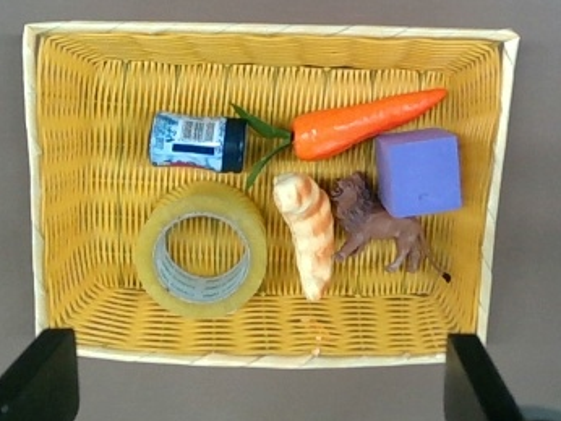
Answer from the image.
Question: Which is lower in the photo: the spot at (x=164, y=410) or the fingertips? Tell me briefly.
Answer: In the photo, the spot at (x=164, y=410) appears lower than the fingertips.

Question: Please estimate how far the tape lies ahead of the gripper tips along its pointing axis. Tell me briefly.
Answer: 36.4 centimetres from the fingertips.

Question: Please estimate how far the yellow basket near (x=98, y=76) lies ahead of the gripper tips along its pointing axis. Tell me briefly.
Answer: 38.6 centimetres from the fingertips.

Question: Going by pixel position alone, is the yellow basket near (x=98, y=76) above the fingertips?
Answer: Yes.

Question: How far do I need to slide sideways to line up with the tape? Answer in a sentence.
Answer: I'd say 8.6 centimetres left.

